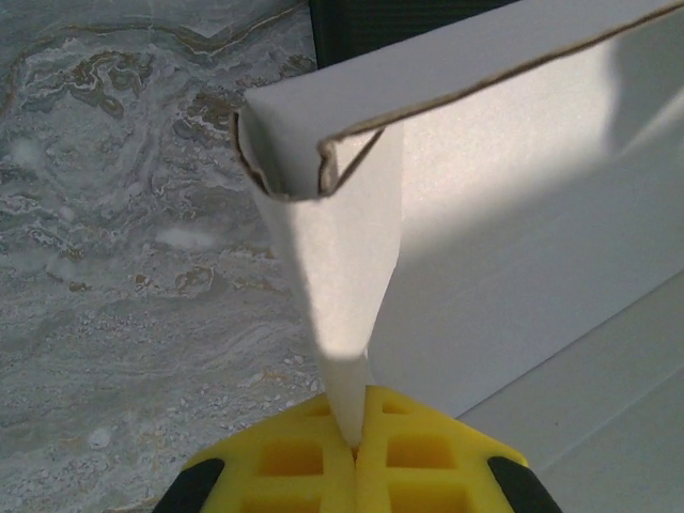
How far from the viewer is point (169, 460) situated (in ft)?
0.712

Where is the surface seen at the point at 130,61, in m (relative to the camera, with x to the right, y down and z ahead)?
(-0.140, -0.127, 0.270)

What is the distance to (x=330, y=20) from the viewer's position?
21.7cm

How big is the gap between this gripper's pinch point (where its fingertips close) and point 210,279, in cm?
17.0

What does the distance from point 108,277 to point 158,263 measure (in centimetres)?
2.8

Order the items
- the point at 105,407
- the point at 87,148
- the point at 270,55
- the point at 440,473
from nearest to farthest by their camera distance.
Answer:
1. the point at 440,473
2. the point at 105,407
3. the point at 87,148
4. the point at 270,55

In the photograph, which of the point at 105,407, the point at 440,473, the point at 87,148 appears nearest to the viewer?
the point at 440,473

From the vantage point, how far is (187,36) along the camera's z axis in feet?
0.910

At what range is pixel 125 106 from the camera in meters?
0.262

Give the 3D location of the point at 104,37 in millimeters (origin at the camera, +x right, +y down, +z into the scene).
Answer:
(-159, -144, 272)

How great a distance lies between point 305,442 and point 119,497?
20.0 centimetres

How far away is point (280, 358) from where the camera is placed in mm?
234

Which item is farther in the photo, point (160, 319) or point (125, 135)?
point (125, 135)

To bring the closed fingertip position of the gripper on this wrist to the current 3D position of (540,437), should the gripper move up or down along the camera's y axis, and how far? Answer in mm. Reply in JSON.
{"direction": "down", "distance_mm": 24}

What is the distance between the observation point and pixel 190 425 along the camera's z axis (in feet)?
0.728

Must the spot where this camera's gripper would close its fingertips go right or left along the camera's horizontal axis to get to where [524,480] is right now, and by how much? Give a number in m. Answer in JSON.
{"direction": "right", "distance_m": 0.023}

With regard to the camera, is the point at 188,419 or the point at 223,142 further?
the point at 223,142

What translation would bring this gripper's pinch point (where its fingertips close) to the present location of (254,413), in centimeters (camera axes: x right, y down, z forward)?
(-5.1, 4.9, 13.3)

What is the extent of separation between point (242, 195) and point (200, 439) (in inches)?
5.48

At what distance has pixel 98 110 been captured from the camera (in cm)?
26.0

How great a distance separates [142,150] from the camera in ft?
0.839

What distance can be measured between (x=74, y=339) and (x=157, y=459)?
7.9cm

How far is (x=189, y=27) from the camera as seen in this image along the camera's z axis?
279 mm

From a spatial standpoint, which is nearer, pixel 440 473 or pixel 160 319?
pixel 440 473

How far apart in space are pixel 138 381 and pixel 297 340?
0.088 metres

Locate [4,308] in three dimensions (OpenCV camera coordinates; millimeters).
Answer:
(-188, 28, 228)
